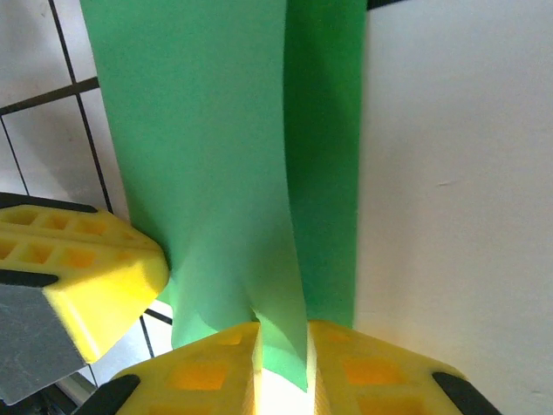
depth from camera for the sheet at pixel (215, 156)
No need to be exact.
approx. 99 millimetres
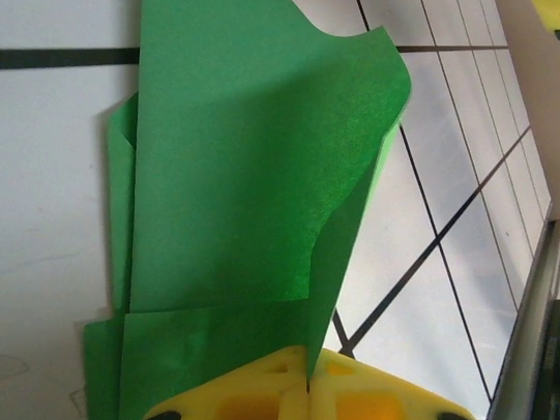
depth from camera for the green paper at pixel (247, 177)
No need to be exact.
approx. 112 millimetres
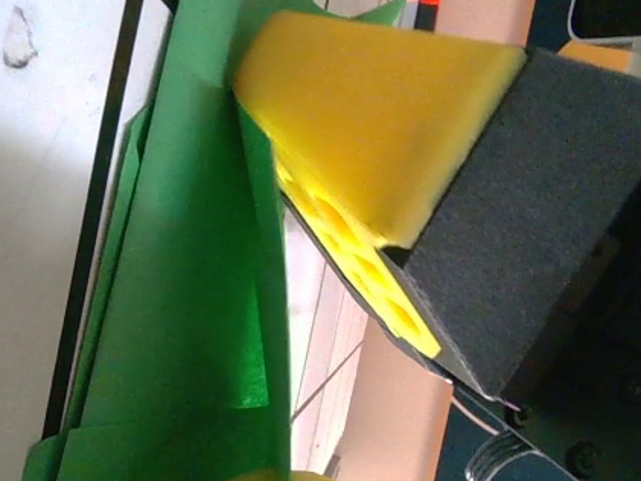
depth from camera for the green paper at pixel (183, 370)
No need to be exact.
approx. 103 millimetres
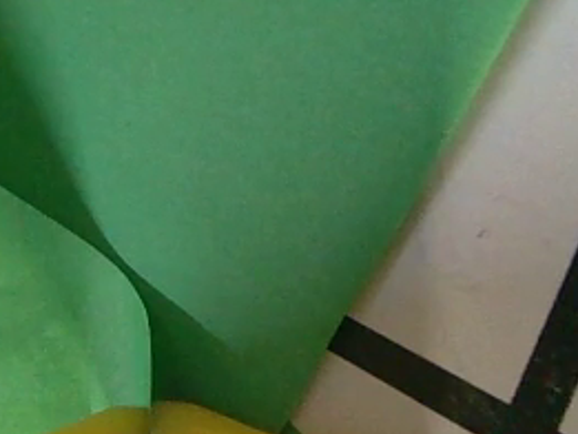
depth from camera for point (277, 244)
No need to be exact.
approx. 87 millimetres
